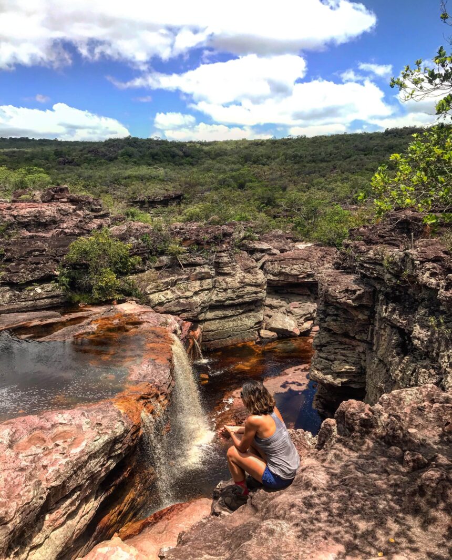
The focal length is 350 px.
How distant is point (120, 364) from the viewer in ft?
35.4

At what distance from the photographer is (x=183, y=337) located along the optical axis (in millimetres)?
15273

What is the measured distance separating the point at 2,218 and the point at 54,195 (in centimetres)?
458

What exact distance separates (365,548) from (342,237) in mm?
25423

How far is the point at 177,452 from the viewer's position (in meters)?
10.5

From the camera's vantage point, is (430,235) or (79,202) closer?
(430,235)

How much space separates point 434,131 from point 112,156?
233 ft

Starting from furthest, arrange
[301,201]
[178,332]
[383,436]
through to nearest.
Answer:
[301,201]
[178,332]
[383,436]

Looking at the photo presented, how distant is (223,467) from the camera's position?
1030 cm

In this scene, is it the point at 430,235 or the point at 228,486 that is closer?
the point at 228,486

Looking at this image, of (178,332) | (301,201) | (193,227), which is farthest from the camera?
(301,201)

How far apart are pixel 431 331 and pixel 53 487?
341 inches

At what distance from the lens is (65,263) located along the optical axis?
18.3m

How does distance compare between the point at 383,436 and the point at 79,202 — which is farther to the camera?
the point at 79,202

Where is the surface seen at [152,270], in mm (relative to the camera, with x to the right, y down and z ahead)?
(-4151, -561, 19688)

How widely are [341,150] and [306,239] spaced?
4220 cm

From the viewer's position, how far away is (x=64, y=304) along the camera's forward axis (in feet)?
58.0

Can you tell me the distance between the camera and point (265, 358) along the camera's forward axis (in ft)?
61.4

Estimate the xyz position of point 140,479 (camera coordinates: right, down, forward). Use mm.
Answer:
(-2151, 5030, 8820)

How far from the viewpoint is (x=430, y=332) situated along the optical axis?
28.4 feet

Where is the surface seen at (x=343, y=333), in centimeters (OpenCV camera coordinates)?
(442, 199, 1311)

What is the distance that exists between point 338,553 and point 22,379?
9.56 m

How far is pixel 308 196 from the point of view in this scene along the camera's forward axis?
39250 mm
